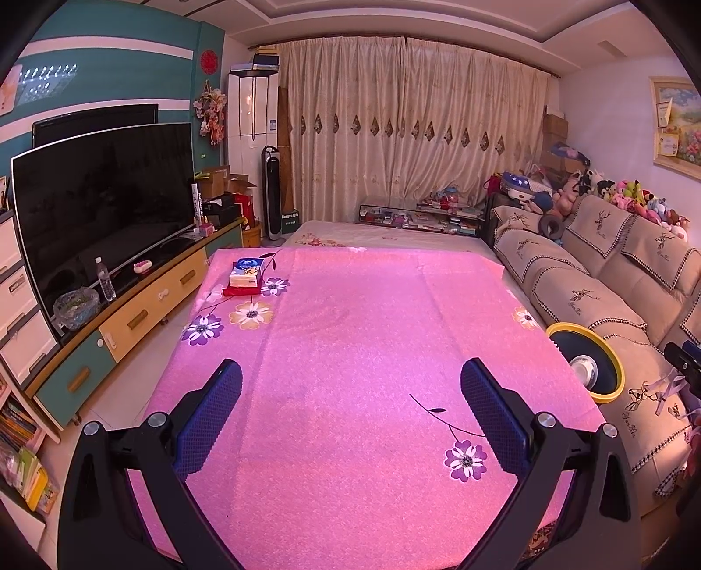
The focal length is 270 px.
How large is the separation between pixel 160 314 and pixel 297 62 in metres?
2.829

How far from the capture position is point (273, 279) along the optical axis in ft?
1.640

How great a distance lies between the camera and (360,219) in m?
2.652

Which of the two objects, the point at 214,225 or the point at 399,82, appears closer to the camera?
the point at 214,225

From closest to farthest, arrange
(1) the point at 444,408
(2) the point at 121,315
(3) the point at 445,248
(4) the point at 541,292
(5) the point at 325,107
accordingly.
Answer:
(1) the point at 444,408, (2) the point at 121,315, (4) the point at 541,292, (3) the point at 445,248, (5) the point at 325,107

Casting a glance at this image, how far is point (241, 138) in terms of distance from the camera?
2155 millimetres

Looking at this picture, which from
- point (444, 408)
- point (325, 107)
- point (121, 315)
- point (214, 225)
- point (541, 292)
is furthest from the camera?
point (325, 107)

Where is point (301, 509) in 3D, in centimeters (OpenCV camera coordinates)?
(-3.9, 18.7, 17.0)

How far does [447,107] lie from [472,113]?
281 mm

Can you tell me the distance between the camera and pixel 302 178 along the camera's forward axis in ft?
9.272

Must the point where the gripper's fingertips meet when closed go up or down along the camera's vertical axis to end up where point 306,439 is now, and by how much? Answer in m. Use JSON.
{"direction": "down", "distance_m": 0.113}

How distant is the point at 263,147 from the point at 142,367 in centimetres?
218.0

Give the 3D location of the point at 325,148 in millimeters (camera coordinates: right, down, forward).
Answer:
(-237, -1517, 2639)

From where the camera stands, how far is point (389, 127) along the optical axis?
8.162 ft

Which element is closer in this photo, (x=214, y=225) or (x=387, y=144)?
(x=214, y=225)

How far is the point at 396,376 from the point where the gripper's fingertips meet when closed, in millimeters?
205

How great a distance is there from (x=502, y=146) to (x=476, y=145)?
30.4 cm

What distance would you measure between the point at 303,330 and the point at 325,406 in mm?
135

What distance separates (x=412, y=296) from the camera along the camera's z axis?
18.51 inches

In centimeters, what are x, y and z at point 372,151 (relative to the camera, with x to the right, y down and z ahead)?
(27.0, -148.2, 265.5)

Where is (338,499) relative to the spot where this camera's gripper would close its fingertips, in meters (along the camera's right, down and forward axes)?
(-0.008, 0.147, 0.050)

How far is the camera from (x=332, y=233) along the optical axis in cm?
239.9

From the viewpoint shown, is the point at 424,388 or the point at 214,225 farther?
the point at 214,225

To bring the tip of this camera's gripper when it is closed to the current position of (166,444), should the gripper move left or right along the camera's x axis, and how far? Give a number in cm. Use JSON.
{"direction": "left", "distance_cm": 5.2}

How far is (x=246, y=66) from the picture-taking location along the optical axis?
5.875 ft

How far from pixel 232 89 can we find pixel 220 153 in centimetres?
67.9

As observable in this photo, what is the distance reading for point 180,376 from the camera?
0.924 feet
